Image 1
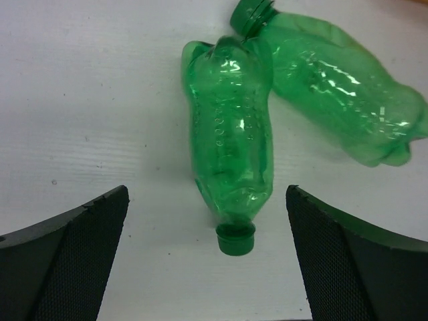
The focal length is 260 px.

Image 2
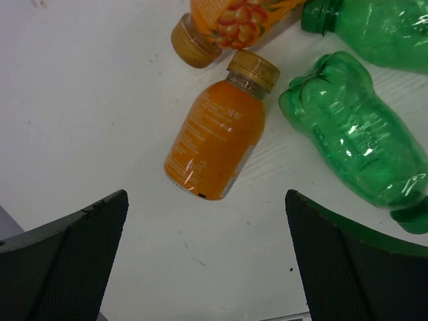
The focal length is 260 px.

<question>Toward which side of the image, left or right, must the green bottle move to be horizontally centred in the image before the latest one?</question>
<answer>left</answer>
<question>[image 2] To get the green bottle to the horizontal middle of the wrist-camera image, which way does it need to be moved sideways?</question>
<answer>left</answer>
